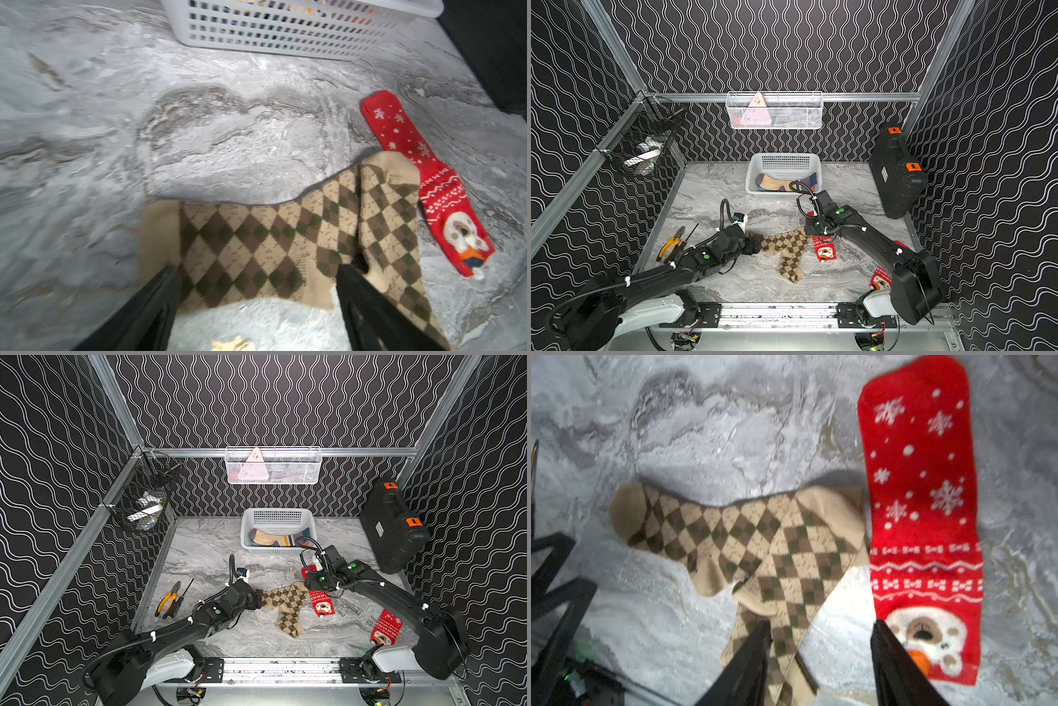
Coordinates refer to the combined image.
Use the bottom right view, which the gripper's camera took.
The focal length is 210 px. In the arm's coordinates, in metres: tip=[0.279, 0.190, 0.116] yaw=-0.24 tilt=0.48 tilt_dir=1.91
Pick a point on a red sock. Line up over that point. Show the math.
Red sock: pixel (922, 490)
Spot straight below the gripper: (857, 563)
Offset right in the image ≈ 0.052 m
Offset up in the image ≈ 0.063 m
Image right, in the arm's axes = (cos(yaw), sin(yaw)) = (cos(-0.24), sin(-0.24)) = (0.971, -0.238)
Image up, in the arm's axes = (-sin(yaw), cos(yaw)) = (0.238, 0.971)
Move = offset right × image right + offset up × image up = 0.052 × (0.971, -0.238) + 0.063 × (0.238, 0.971) = (0.065, 0.049) m
Target = tip + move = (0.279, 0.190) + (0.065, 0.049) = (0.344, 0.239) m
Distance to move = √(0.065² + 0.049²) = 0.081 m
Lined up already (within 0.02 m)? 0.081 ≥ 0.02, so no
